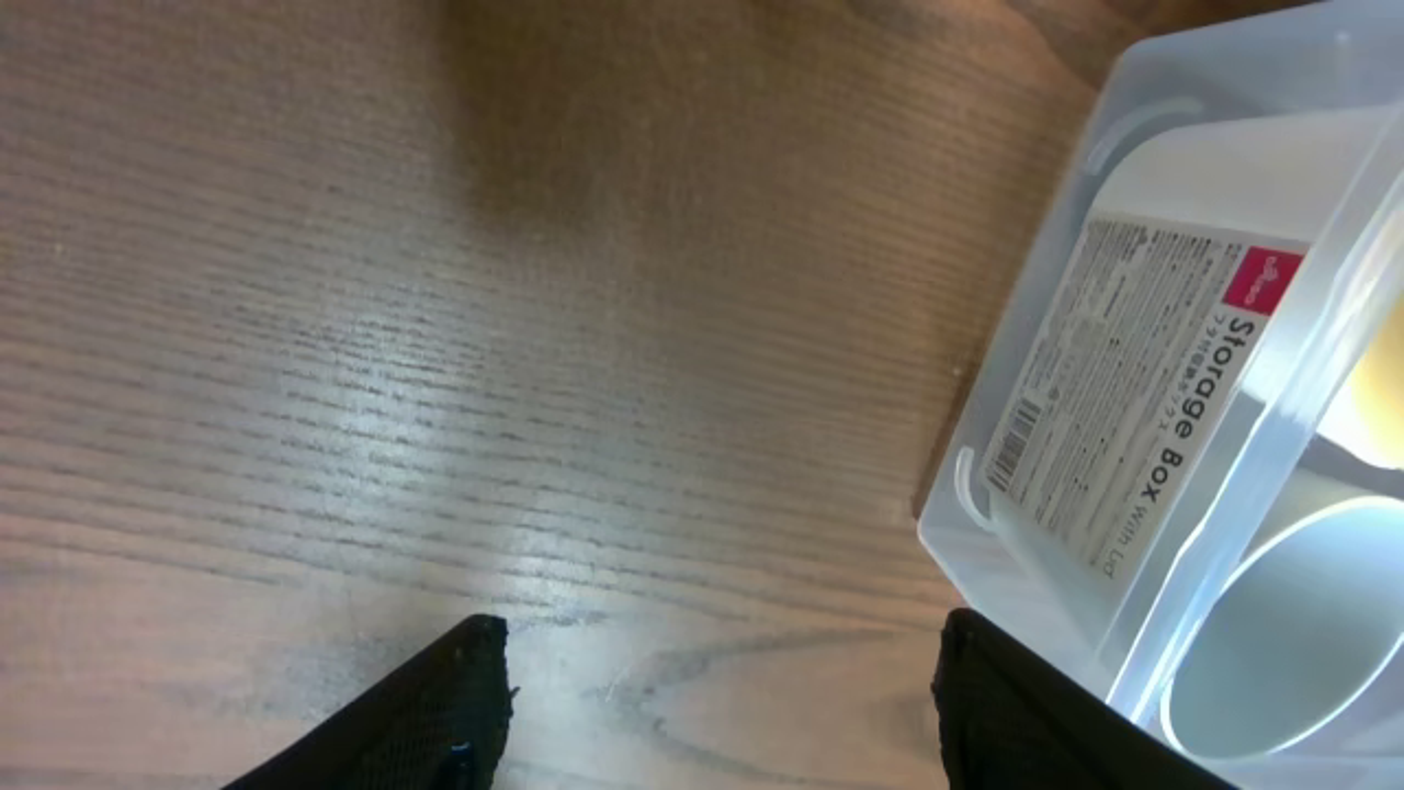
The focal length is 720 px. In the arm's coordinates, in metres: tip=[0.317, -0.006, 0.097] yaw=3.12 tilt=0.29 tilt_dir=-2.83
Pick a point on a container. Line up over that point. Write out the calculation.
Container: at (1144, 418)
Spot straight below the gripper: (604, 384)
Gap right in the image ≈ 0.113 m
Gap up in the image ≈ 0.006 m (measured in the arm's xy plane; from this camera angle, the point appears below the landing spot)
Image right, in the arm's axes = (cos(yaw), sin(yaw)) = (cos(3.12), sin(3.12)) = (-1.000, 0.022)
Image up, in the arm's axes = (-sin(yaw), cos(yaw)) = (-0.022, -1.000)
Move = gap right × image right + gap up × image up = 0.113 × (-1.000, 0.022) + 0.006 × (-0.022, -1.000) = (-0.113, -0.004) m
Goal = tip + move = (0.317, -0.006) + (-0.113, -0.004) = (0.204, -0.010) m
Length of the move = √((-0.113)² + (-0.004)²) = 0.113 m
Lined up before the move (within 0.02 m)? 0.113 ≥ 0.02, so no
